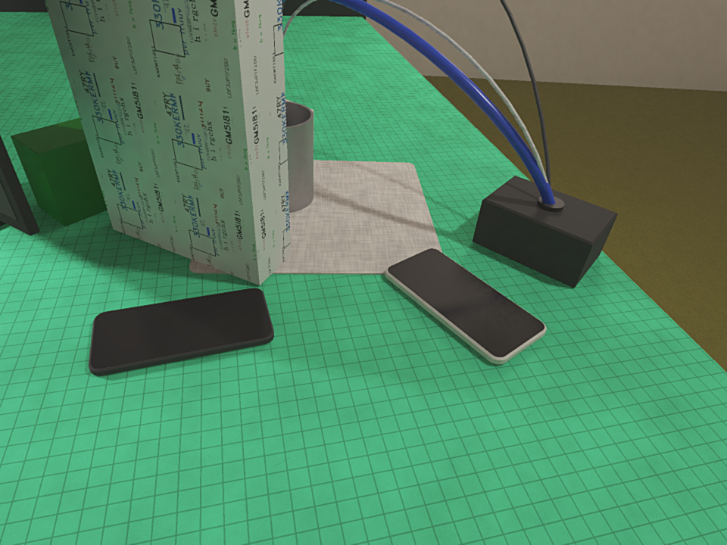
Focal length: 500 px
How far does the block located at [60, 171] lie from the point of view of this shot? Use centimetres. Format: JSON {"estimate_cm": 52.6}
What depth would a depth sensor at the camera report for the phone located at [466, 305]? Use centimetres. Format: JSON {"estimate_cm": 47.9}
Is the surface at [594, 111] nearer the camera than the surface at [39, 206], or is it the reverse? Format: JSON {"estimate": "surface at [39, 206]"}
